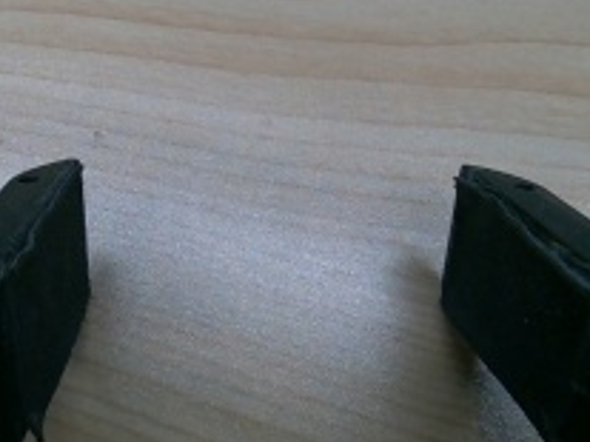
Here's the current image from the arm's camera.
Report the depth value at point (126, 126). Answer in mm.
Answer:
It's about 120mm away.
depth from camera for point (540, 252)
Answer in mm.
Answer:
77mm from the camera.
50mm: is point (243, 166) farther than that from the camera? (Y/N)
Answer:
Y
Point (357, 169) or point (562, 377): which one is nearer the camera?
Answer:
Pretty sure it's point (562, 377).
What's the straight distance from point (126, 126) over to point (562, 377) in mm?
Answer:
I'd say 86mm.
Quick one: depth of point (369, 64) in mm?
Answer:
133mm from the camera.
